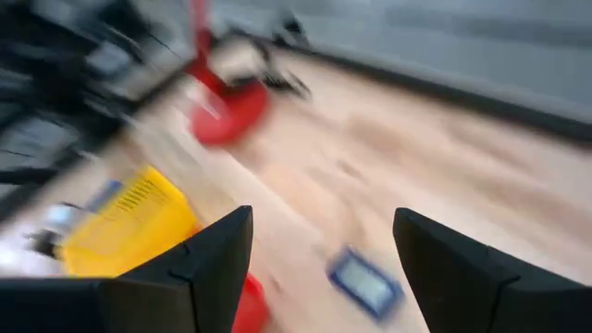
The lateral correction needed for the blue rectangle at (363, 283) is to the right.
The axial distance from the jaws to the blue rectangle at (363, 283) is 12 cm.
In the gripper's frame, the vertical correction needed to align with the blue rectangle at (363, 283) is 14 cm down.
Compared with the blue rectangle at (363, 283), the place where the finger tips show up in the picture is higher.
